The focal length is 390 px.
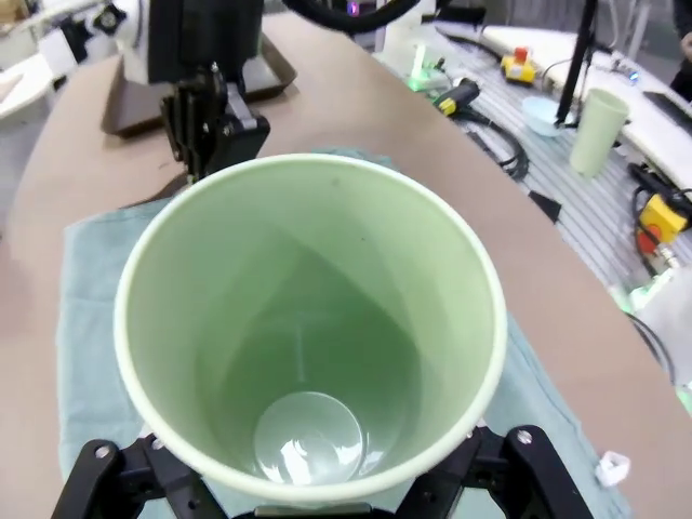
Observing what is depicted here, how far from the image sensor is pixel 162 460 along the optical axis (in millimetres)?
85

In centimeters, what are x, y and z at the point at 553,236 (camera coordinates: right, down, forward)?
(21.1, -3.1, 34.5)

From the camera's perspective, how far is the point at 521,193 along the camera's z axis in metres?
0.384

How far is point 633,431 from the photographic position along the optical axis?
22.1 cm

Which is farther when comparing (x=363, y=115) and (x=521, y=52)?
(x=521, y=52)

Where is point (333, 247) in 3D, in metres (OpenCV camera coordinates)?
(-0.001, -0.007, 0.128)

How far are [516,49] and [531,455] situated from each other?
105.8 centimetres

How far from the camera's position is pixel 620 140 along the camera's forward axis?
70.7 centimetres

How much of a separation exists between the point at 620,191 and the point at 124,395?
83.6 cm

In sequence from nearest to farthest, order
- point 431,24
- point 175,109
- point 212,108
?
point 212,108, point 175,109, point 431,24

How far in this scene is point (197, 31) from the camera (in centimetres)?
18.6

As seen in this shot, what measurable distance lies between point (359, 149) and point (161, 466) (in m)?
0.394

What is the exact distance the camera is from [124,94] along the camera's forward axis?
1.817 ft

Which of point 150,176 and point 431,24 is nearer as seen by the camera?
point 150,176

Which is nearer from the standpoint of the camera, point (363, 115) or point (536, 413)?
point (536, 413)

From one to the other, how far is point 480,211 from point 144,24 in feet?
1.069

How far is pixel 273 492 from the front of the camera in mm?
56

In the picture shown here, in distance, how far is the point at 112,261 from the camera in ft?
1.012

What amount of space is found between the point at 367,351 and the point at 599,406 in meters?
0.215

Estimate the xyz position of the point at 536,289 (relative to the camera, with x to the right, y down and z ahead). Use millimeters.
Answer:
(170, 18, 307)

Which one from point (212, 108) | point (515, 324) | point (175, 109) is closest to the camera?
point (212, 108)

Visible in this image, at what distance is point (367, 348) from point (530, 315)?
7.80 inches

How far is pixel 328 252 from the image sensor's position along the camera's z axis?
5.09 inches
